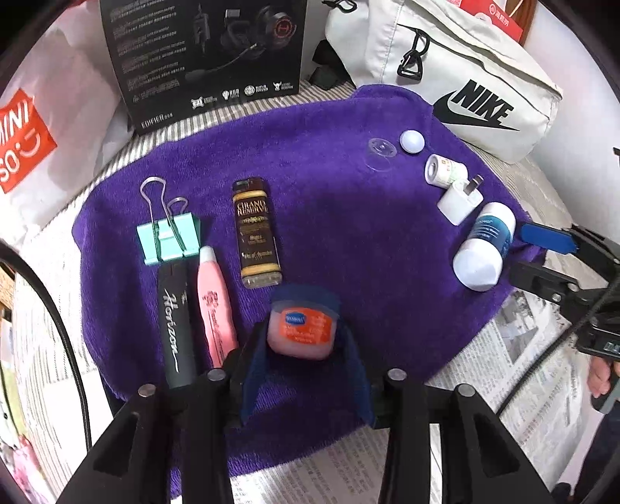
Question: Order pixel (278, 259) and the orange jar at (301, 334) by distance to the camera: which is closest? Answer in JSON.
Answer: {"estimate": "orange jar at (301, 334)"}

Question: Estimate the camera's range to pixel (326, 189). (Unit: centimeters) No need to be exact. Answer in JSON.
Answer: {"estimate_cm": 17}

Question: Estimate the distance between the camera and pixel (280, 242). (Unit: centimeters) No need to be exact. Answer in JSON.
Answer: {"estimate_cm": 15}

Question: What's the range from the camera to pixel (395, 100) in centimeters? No need to be exact. Answer in JSON.
Answer: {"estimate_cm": 19}

Question: From where this photo was taken, how far away is pixel (251, 357) in centimeters? No need to be exact. Answer in JSON.
Answer: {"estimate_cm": 9}

Question: How far off is pixel (213, 156) from whoever took this picture in centimeters? No need to be exact. Answer in JSON.
Answer: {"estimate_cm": 16}

